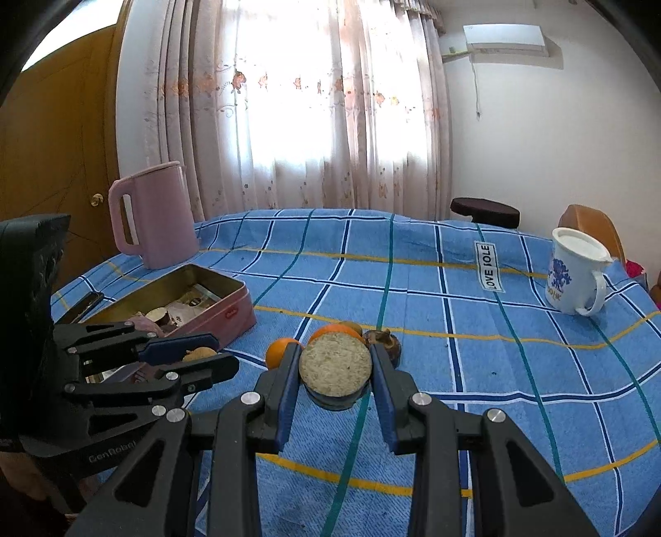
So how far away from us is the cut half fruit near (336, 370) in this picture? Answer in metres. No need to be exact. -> 0.11 metres
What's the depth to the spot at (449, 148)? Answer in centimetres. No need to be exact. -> 196 centimetres
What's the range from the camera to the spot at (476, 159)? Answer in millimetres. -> 1934 millimetres
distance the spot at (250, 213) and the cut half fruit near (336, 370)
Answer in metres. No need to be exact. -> 0.49 metres
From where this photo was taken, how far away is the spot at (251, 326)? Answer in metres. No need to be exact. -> 0.27 metres
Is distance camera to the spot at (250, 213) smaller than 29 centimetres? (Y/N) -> N
